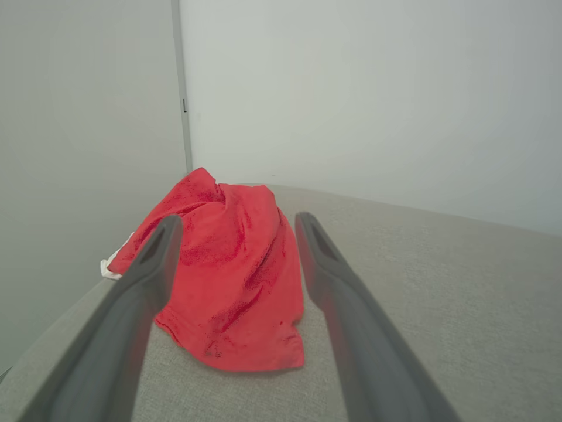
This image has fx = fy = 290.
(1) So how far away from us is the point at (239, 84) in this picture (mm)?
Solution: 732 mm
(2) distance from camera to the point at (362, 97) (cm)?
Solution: 65.9 cm
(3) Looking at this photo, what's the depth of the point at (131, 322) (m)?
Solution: 0.064 m
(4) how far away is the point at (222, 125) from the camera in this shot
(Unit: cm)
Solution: 80.1 cm
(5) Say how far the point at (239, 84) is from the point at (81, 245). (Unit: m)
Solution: 0.543 m
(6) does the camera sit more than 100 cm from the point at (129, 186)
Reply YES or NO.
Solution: NO
